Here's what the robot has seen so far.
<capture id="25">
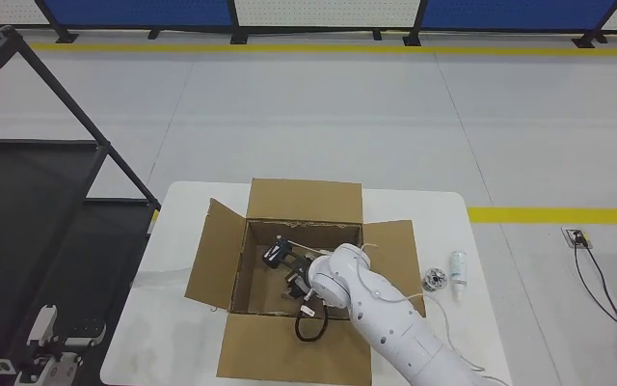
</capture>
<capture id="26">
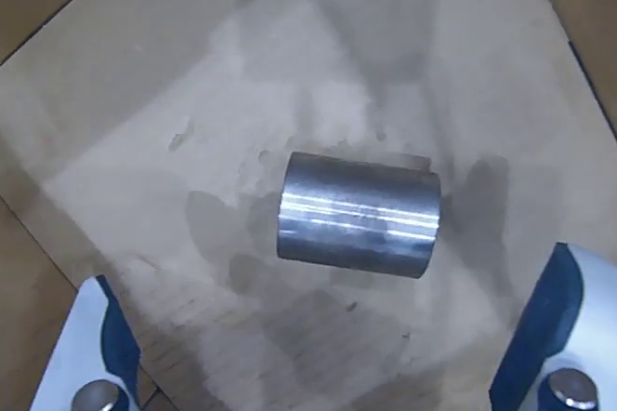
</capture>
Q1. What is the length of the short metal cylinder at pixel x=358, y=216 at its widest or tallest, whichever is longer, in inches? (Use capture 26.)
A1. 1.9 inches

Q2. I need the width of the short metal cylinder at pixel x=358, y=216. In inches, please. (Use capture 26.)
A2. 1.3 inches

